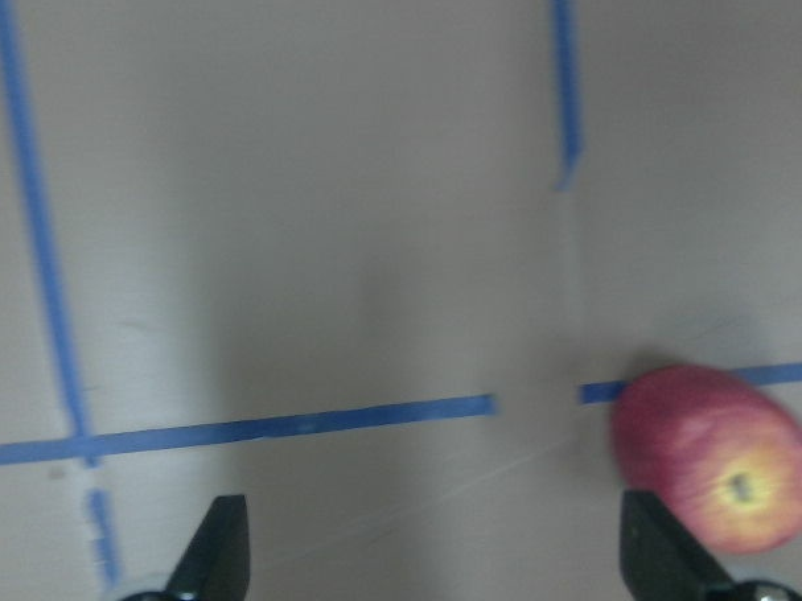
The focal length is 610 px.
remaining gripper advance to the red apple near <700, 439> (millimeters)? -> 84 mm from the fingertips.
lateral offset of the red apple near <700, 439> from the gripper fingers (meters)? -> Roughly 0.114 m right for the red apple near <700, 439>.
